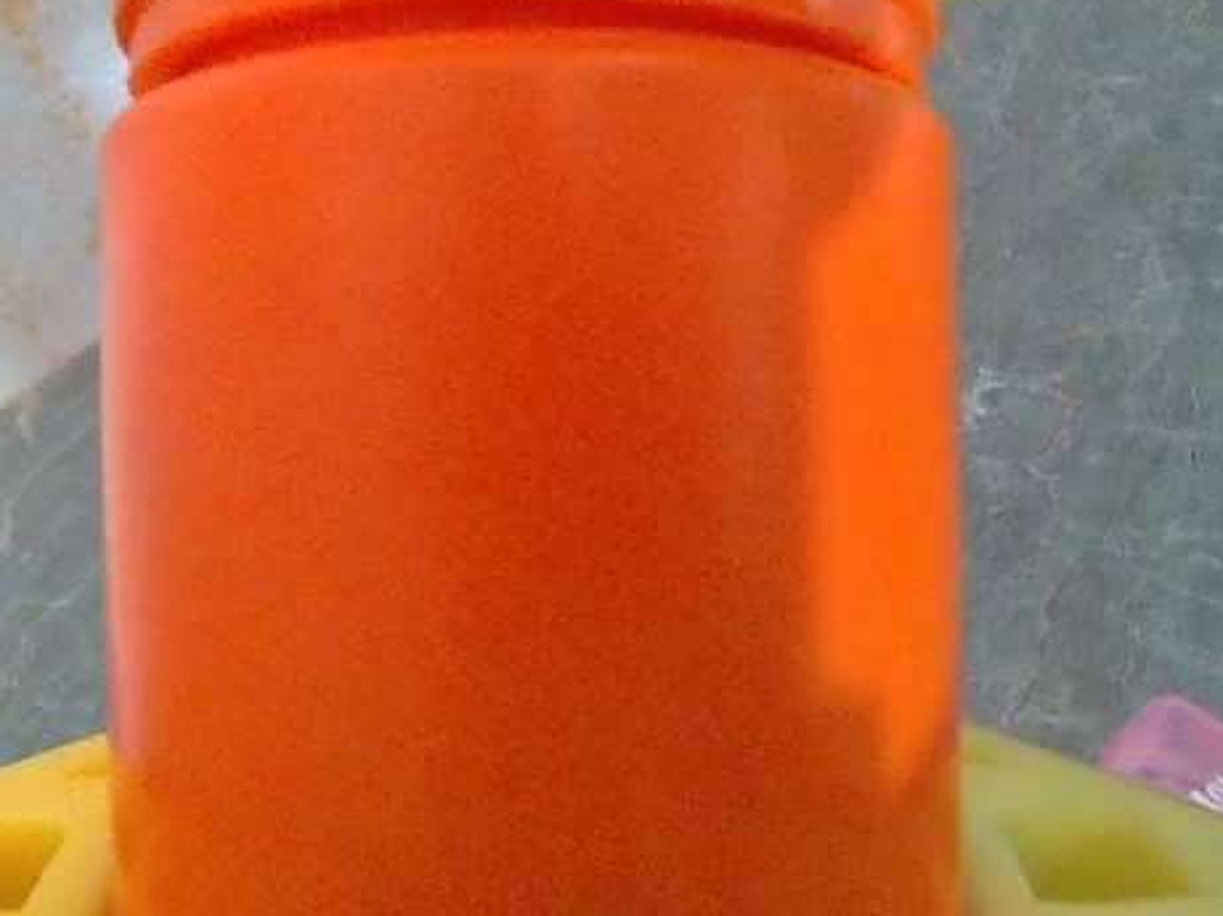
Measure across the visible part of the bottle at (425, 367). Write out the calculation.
Real size ≈ 4.9 cm
Opposite edges: (107, 370), (956, 362)
Size in pixels = √((956 - 107)² + (370 - 362)²) = 849 px
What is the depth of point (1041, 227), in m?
0.373
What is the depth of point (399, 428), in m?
0.051
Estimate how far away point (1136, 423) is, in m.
0.302
